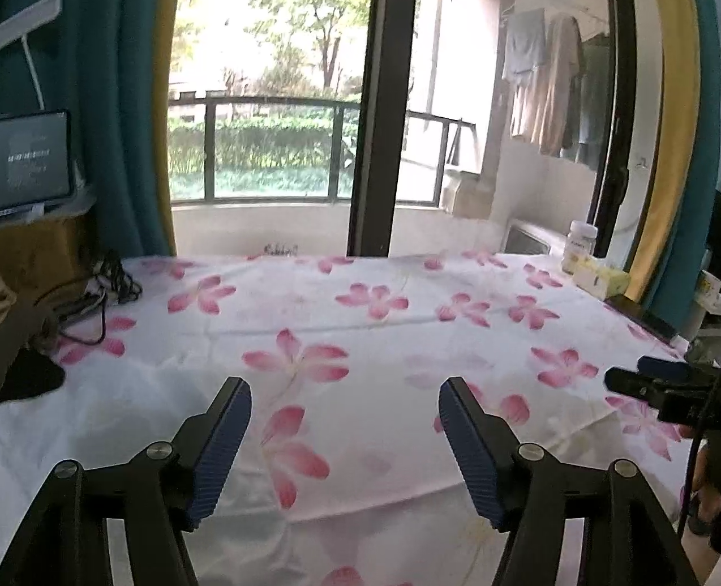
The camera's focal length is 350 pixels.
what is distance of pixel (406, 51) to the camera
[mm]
approximately 555 millimetres
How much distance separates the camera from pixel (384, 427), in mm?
approximately 293 millimetres
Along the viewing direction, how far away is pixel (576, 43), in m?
approximately 1.059 metres
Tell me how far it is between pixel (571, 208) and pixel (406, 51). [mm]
approximately 2058 millimetres
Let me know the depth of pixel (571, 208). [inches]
approximately 81.7 inches
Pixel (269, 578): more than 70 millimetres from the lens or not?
yes
